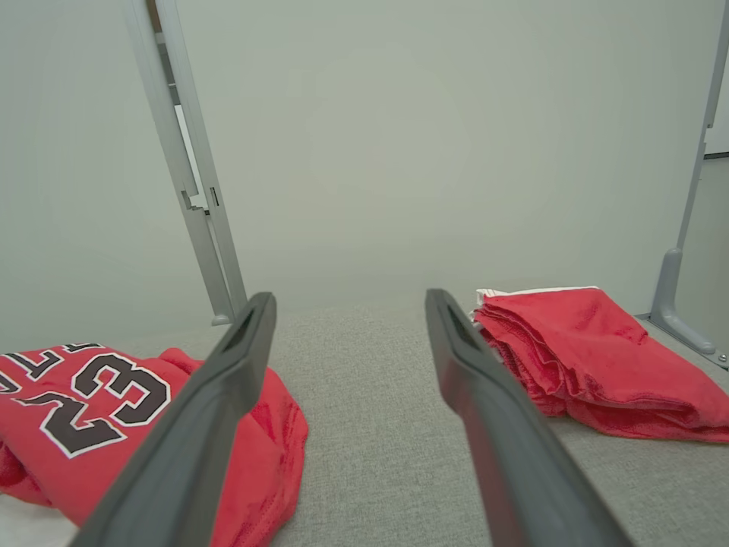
1. please estimate depth for point (657, 351)
Tell me briefly.
The camera is 0.318 m from point (657, 351).
2. Checking: how far is point (204, 268) from point (105, 229)? Tell me briefly.
That's roughly 0.194 m.
3. I want to know how far point (365, 139) is from the camera. Tell me briefly.
Roughly 0.685 m.
4. Depth reading at point (326, 142)? Tell me briefly.
It's about 0.677 m away.
5. Check whether the distance from the camera to point (281, 102) exceeds 0.47 m. Return a boolean.
True
6. Tell me the distance from the viewpoint to point (204, 268). Tell me briefly.
It's 0.731 m away.
